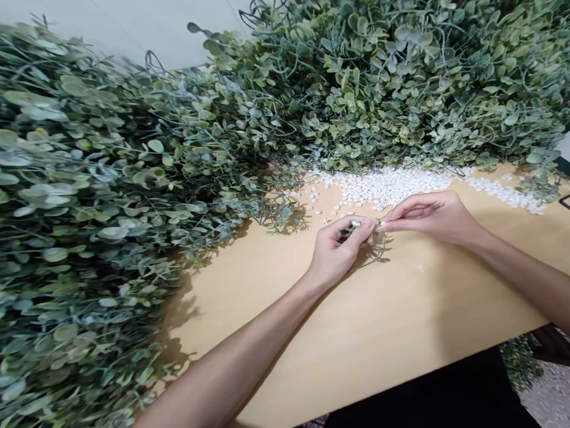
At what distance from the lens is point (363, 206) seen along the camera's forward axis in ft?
1.001

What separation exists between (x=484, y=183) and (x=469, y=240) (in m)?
0.179

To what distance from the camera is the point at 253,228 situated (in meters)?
0.375

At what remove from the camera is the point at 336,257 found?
220 millimetres

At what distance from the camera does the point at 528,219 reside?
0.571ft

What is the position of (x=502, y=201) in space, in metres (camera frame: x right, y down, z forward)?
(0.333, -0.028, 0.200)

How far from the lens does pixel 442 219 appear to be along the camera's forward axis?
17.0 centimetres

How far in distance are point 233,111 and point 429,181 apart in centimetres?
32.7

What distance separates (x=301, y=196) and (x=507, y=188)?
0.361 m

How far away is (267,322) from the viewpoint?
240 millimetres

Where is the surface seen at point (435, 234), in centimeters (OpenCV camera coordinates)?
(16.4, 3.2, 17.6)

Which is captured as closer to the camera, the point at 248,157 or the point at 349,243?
the point at 349,243

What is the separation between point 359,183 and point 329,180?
5.8cm

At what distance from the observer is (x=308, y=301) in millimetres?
238

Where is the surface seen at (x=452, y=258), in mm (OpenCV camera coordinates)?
(220, 86, 203)

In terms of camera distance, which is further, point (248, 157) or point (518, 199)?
point (248, 157)

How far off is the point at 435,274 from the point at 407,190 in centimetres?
17.9

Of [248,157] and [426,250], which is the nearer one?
[426,250]

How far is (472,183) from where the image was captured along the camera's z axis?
9.12 inches

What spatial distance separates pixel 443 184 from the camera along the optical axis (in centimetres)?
25.3

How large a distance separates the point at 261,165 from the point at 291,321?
1.141ft
